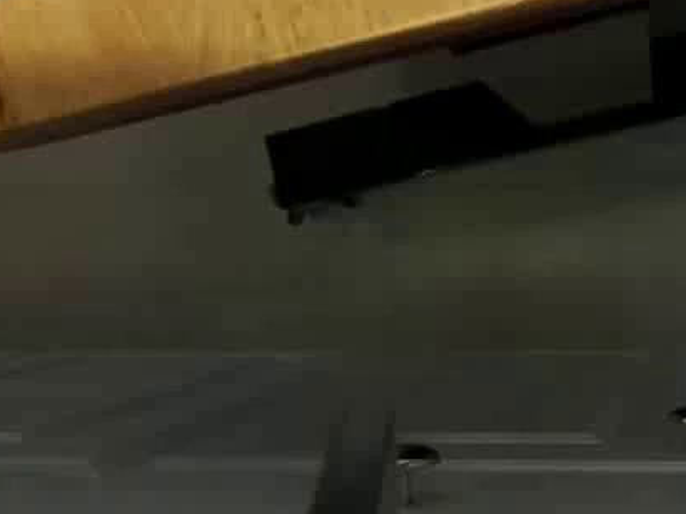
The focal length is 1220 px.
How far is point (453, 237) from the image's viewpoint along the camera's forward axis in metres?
1.100

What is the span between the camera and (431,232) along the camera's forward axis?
3.628 feet

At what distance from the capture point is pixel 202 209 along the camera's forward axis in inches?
45.97

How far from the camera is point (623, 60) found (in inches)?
40.08

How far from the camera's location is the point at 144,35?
1.745ft

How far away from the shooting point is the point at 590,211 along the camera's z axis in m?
1.064

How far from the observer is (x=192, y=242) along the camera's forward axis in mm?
1171

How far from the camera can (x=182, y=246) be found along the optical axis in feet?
3.854
